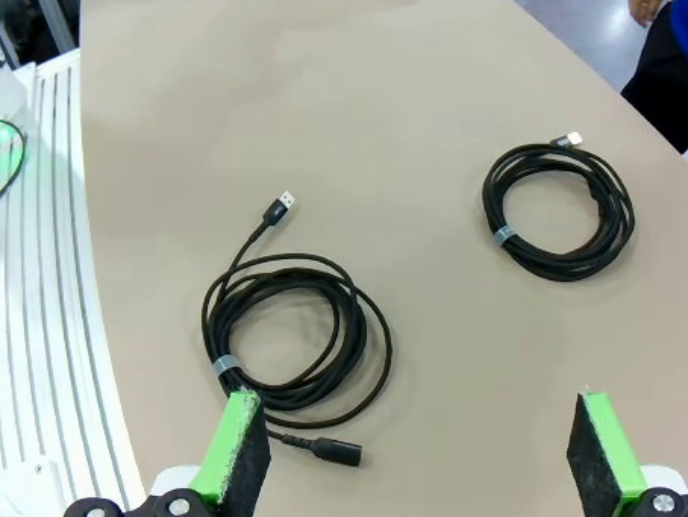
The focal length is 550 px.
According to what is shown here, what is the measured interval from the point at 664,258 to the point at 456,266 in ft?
0.65

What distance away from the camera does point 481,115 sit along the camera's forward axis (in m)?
0.55

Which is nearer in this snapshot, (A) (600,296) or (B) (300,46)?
(A) (600,296)

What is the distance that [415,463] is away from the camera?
36.3cm

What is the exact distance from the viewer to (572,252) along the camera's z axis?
438 mm

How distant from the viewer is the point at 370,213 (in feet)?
1.61

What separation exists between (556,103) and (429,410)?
37.7 cm

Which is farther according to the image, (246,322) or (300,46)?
(300,46)

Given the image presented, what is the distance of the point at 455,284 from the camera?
17.42 inches

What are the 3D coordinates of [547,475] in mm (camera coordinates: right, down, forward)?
(141, 154, 347)

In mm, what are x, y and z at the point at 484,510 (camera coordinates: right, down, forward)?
(93, 172, 339)

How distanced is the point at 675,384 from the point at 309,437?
289mm

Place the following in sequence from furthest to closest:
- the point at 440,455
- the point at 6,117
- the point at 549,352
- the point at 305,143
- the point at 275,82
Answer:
the point at 6,117 > the point at 275,82 > the point at 305,143 > the point at 549,352 > the point at 440,455

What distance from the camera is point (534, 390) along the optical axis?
0.39 m

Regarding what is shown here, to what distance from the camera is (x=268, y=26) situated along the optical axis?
68.4cm

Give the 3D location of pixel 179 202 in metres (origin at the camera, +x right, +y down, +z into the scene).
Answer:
(-0.161, -0.054, 0.518)

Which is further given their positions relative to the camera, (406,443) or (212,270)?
(212,270)

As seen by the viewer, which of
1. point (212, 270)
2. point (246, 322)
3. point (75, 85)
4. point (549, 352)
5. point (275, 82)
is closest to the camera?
point (549, 352)

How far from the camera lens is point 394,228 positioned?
479 millimetres

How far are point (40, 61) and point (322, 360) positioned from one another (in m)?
2.23

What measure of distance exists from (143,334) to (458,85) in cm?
41.8

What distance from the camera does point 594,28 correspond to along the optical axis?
2176mm

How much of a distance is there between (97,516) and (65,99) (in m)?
0.99
